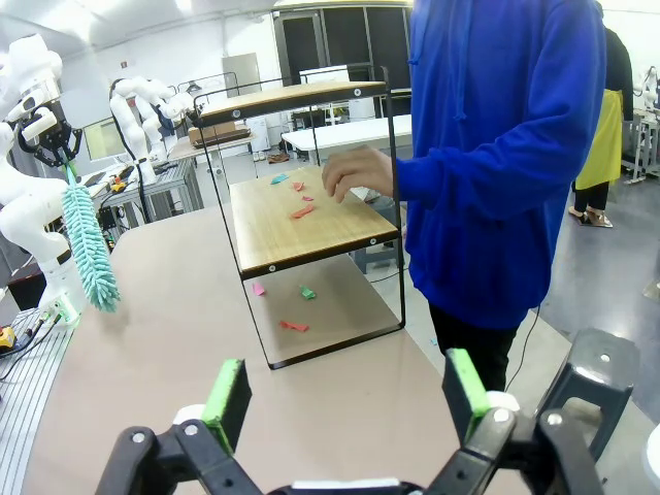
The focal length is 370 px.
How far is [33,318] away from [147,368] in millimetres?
811

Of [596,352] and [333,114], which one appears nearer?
[596,352]

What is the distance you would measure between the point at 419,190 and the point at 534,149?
171 mm

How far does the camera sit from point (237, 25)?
5247mm

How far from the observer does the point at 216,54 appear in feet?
17.29

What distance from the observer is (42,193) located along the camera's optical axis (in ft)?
2.59

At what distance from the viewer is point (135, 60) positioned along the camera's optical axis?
4622mm

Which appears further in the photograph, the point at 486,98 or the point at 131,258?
the point at 131,258

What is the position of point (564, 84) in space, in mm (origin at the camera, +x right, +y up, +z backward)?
(303, 224, -378)

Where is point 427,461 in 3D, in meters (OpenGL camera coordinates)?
(0.101, -0.216, -0.341)

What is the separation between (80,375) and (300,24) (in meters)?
7.55

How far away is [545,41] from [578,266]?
6.905 ft

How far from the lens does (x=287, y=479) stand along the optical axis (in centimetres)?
34.6

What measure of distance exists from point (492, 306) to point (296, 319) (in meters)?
0.36

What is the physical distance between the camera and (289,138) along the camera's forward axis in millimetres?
2111

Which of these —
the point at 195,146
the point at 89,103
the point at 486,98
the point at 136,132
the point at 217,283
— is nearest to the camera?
the point at 486,98

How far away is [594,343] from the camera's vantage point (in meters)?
0.92

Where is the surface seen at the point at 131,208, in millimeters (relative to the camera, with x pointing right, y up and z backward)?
(-1447, 346, -2411)

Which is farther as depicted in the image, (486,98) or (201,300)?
(201,300)

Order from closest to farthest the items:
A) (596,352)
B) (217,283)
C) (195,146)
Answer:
(217,283), (596,352), (195,146)

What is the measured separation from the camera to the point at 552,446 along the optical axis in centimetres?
7.9

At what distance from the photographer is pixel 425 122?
2.076ft

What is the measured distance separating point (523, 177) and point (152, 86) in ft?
7.86
